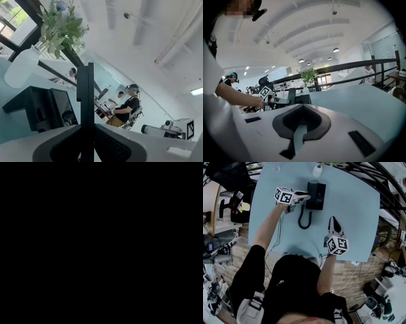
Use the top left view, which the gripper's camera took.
Q1. Please report the distance between the lens and point x=28, y=39.
A1. Maybe 0.30 metres.

Q2. How far are point x=44, y=37 and point x=20, y=55 from each other?
A2. Around 0.10 metres, point to point.

Q3. Depth estimate for point x=99, y=30, please.
A3. About 4.13 metres from the camera.

Q4. Does point x=160, y=31 lie farther from the camera than point x=165, y=89?
A4. no

Q5. What is the depth value of point x=20, y=55?
A5. It's about 0.15 metres away.

